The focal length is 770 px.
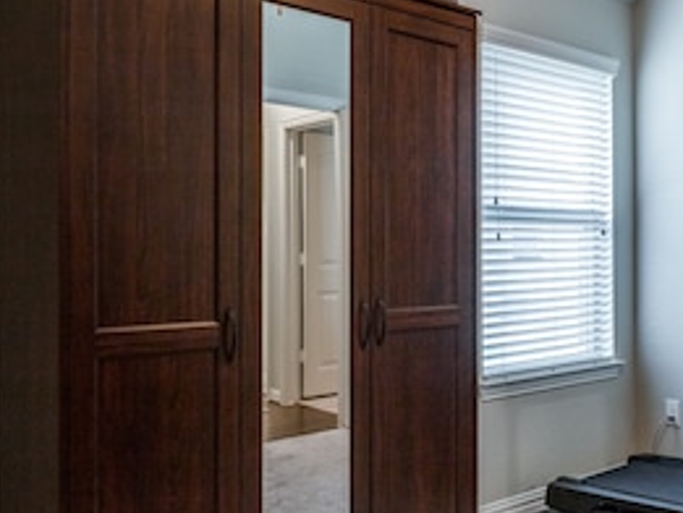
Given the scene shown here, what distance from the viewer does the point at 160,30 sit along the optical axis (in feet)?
6.44

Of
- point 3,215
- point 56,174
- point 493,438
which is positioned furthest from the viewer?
point 493,438

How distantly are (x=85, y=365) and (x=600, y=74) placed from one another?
113 inches

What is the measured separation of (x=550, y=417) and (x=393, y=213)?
5.70ft

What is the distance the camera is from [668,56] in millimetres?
3649

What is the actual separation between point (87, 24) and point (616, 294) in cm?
283

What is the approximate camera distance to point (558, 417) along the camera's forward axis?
3574mm

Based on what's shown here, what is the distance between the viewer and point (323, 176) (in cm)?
222

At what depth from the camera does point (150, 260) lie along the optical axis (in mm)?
1953

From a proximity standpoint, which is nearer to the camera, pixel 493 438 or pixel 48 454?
pixel 48 454

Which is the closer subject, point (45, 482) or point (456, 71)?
point (45, 482)

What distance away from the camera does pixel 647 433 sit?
3.77 metres

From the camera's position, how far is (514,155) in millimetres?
3473

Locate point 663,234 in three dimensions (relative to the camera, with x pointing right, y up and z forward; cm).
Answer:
(165, 12, 369)

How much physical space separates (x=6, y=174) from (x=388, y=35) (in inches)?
42.8

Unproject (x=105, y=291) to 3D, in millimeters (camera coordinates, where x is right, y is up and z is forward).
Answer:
(-508, -80, 1900)

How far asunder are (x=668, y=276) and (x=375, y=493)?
2.15 metres

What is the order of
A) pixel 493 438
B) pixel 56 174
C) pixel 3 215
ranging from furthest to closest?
pixel 493 438, pixel 3 215, pixel 56 174

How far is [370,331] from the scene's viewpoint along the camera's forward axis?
2293mm

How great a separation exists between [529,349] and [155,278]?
207 cm

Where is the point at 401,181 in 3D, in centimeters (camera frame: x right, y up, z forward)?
(19, 23, 234)

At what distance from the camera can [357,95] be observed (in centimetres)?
226

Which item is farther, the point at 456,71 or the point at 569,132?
the point at 569,132
